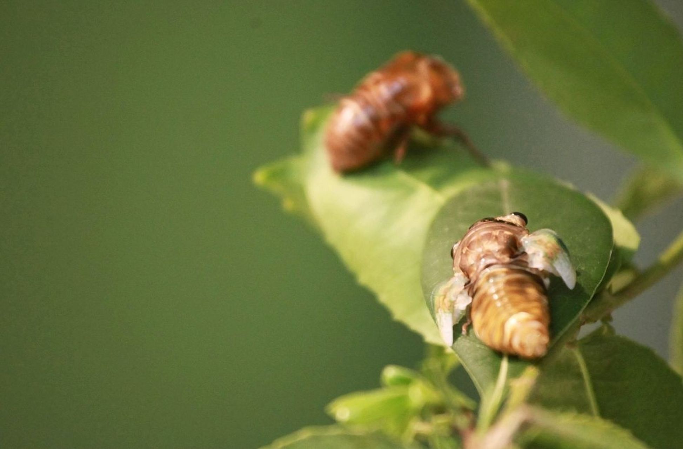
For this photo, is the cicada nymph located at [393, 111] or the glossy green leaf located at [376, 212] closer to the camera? The glossy green leaf.
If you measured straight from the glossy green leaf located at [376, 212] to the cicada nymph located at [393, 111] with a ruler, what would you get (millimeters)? ~37 mm.
